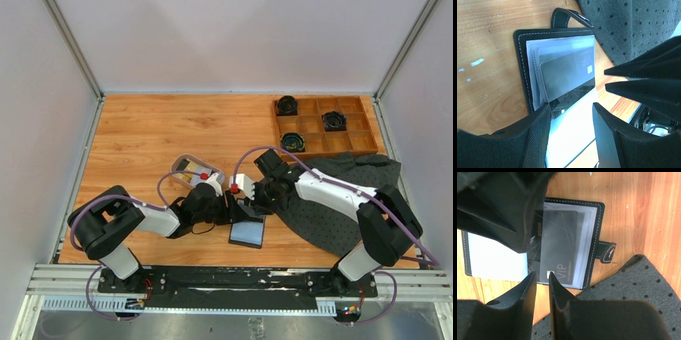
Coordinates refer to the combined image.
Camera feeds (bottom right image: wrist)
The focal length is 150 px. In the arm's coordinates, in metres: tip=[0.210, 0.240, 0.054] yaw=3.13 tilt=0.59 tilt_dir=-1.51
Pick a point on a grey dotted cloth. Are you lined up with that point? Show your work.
Grey dotted cloth: pixel (641, 290)
Going straight down, the gripper lands at: (544, 265)
Error right in the picture: about 0.110 m
Error up in the picture: about -0.023 m
Picture right, in the arm's axes = (cos(yaw), sin(yaw)) = (cos(3.13), sin(3.13)) = (-1.000, 0.012)
Picture up, in the arm's axes = (-sin(yaw), cos(yaw)) = (-0.012, -1.000)
Move = error right * picture right + error up * picture up = 0.110 * (-1.000, 0.012) + (-0.023) * (-0.012, -1.000) = (-0.110, 0.024) m
Goal = tip + move = (0.210, 0.240) + (-0.110, 0.024) = (0.100, 0.264) m
Distance to move = sqrt((-0.110)^2 + 0.024^2) = 0.113 m
Lined up (within 0.02 m)? 0.113 >= 0.02, so no
